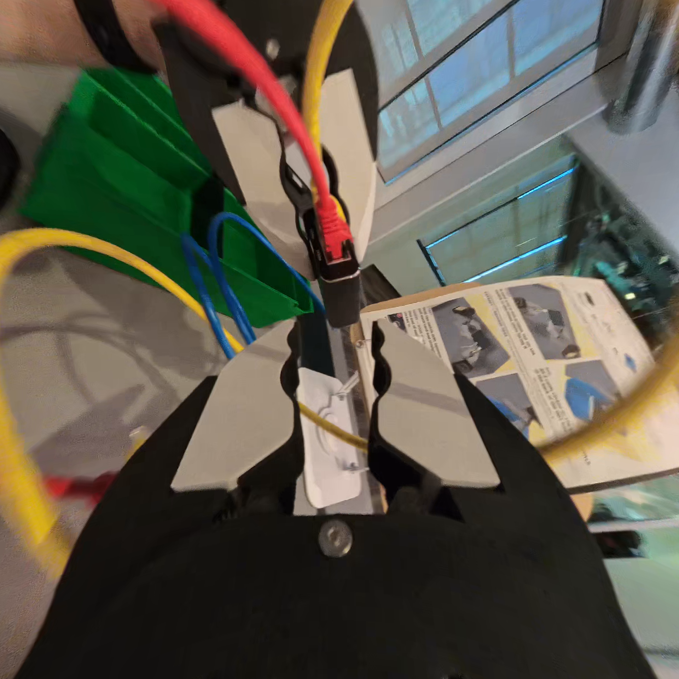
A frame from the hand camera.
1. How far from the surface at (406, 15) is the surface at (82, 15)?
3.055 meters
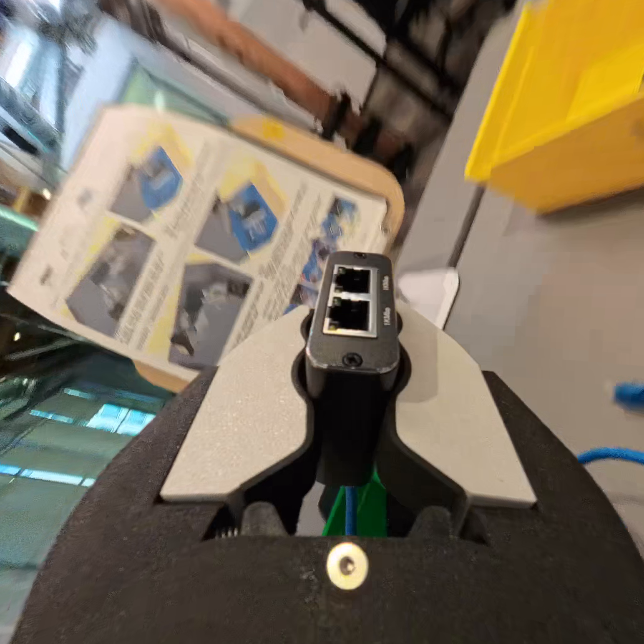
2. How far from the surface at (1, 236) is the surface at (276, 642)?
4.622 meters
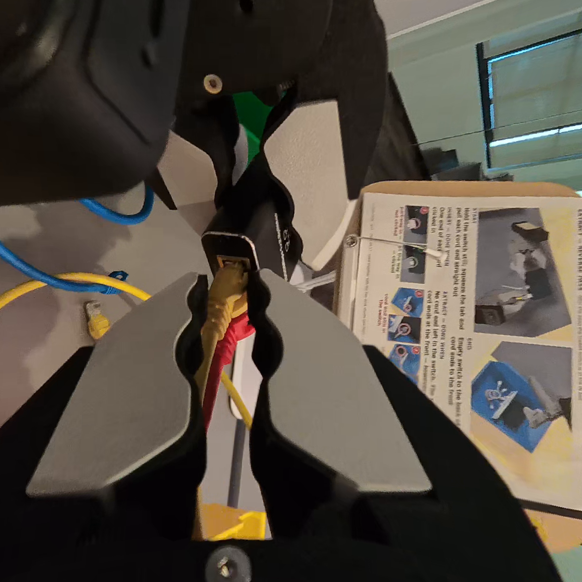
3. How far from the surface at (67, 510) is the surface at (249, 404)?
0.451 meters
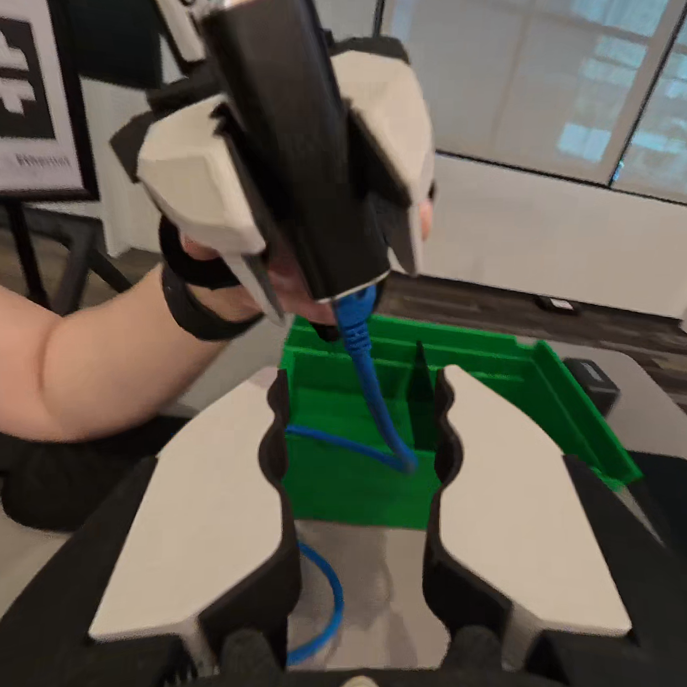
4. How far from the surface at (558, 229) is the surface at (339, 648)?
3.070 meters
